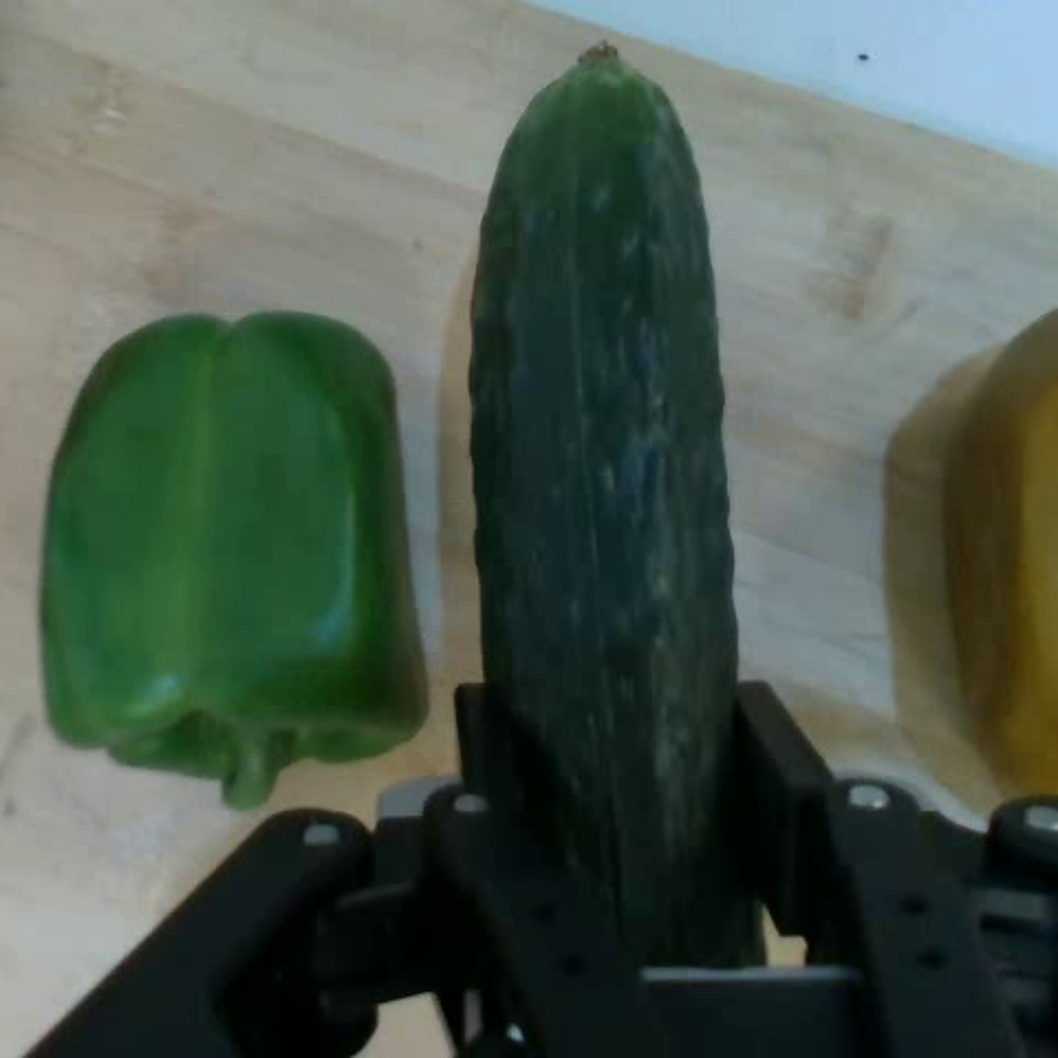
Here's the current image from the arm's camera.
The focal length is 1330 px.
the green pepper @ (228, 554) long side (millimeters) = 94
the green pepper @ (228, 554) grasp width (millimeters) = 63
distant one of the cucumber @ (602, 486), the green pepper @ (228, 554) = green pepper
